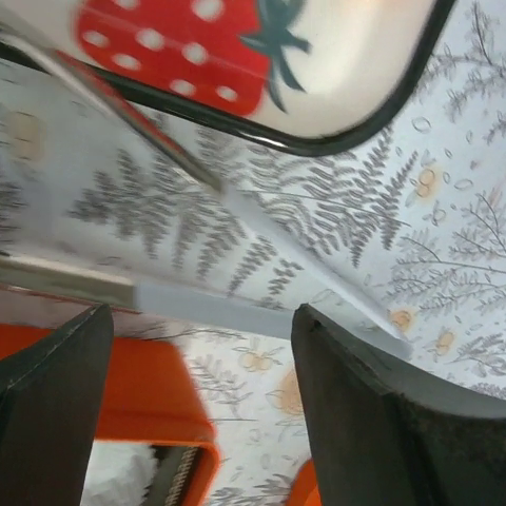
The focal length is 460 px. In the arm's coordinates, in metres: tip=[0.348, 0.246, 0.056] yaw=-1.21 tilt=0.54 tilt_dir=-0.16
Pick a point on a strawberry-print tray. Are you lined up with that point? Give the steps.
Strawberry-print tray: pixel (292, 73)
Spot straight below the gripper: (166, 254)
Gap right in the picture ≈ 0.051 m
Gap up in the picture ≈ 0.072 m
Picture right, in the arm's axes = (cos(yaw), sin(yaw)) = (cos(-1.21), sin(-1.21)) = (0.353, -0.936)
Picture up, in the arm's axes = (-sin(yaw), cos(yaw)) = (0.936, 0.353)
Move = gap right × picture right + gap up × picture up = 0.051 × (0.353, -0.936) + 0.072 × (0.936, 0.353) = (0.085, -0.022) m
Goal = tip + move = (0.348, 0.246) + (0.085, -0.022) = (0.433, 0.224) m
Distance to move = √(0.085² + (-0.022)²) = 0.088 m
Lined up (within 0.02 m)? 0.088 ≥ 0.02, so no
